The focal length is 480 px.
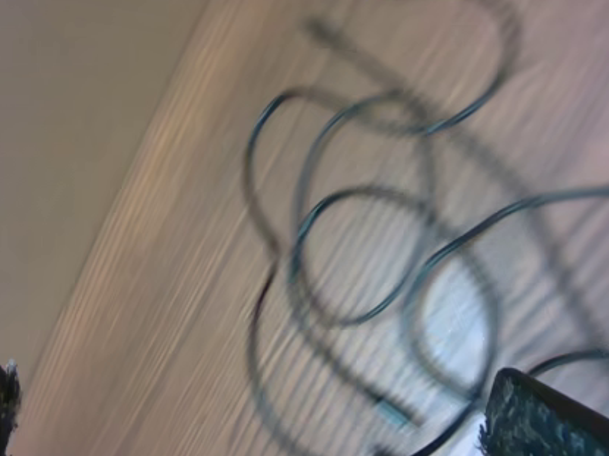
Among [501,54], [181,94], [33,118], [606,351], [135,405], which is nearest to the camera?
[606,351]

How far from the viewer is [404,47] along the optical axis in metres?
0.365

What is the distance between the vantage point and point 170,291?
17.48 inches

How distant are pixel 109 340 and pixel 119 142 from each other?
20.6 centimetres

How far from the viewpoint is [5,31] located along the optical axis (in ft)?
1.169

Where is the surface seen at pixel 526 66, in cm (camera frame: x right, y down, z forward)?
(14.3, -10.5, 32.0)

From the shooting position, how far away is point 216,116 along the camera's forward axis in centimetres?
45.0

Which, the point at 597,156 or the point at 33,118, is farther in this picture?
the point at 33,118

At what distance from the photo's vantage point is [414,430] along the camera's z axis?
12.58 inches

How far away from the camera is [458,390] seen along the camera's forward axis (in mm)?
311

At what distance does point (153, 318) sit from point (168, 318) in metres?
0.019

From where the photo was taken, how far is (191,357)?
41.9 centimetres

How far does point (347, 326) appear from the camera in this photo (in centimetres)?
35.3

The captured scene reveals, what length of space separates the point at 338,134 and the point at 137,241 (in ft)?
0.782

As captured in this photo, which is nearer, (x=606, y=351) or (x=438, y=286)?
(x=606, y=351)

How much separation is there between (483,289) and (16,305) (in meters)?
0.447

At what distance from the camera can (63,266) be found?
0.495m

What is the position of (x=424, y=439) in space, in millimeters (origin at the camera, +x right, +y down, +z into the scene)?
(76, 135, 316)

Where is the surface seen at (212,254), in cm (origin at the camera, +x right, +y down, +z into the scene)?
(-8.4, 2.4, 42.6)

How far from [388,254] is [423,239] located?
0.027m

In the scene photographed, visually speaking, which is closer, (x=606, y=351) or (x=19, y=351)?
(x=606, y=351)

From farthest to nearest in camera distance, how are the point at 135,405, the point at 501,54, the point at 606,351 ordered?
1. the point at 135,405
2. the point at 501,54
3. the point at 606,351

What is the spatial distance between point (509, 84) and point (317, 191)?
0.501 feet
